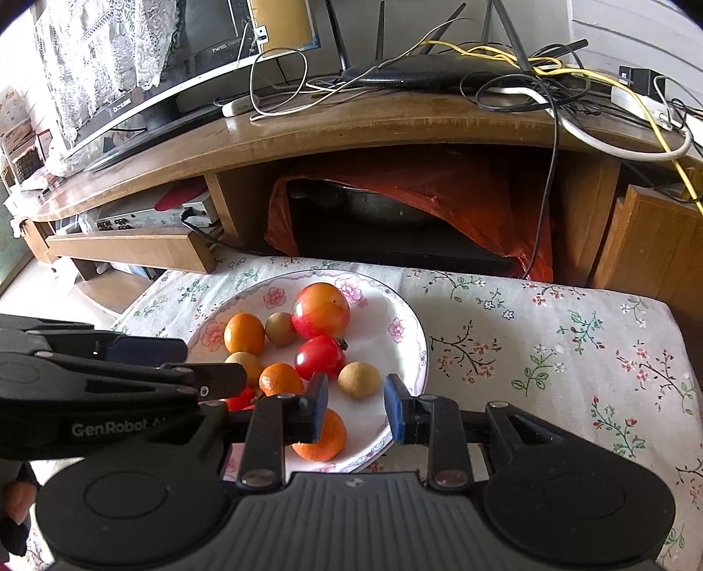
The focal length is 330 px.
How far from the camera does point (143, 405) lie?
86 mm

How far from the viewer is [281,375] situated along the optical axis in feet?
0.66

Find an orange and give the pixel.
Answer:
(326,438)

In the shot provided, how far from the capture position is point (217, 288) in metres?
0.34

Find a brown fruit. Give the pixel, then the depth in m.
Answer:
(359, 379), 0.201 m

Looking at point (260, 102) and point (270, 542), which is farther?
point (260, 102)

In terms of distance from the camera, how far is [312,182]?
0.37 metres

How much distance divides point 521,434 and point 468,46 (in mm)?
522

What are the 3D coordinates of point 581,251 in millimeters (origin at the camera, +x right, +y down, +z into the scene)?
(264, -63, 310)

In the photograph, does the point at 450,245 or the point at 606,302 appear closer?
the point at 606,302

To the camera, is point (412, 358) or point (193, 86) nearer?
point (412, 358)

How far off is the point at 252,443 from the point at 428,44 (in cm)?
52.1

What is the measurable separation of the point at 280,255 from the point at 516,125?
0.984 feet

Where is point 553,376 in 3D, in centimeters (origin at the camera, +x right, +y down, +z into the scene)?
(13.9, 5.0, 19.5)

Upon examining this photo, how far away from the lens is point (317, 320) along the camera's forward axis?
22.9cm

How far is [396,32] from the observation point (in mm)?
408

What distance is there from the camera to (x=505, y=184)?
375mm

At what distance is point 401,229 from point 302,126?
177 millimetres

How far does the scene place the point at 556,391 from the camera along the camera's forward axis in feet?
0.61
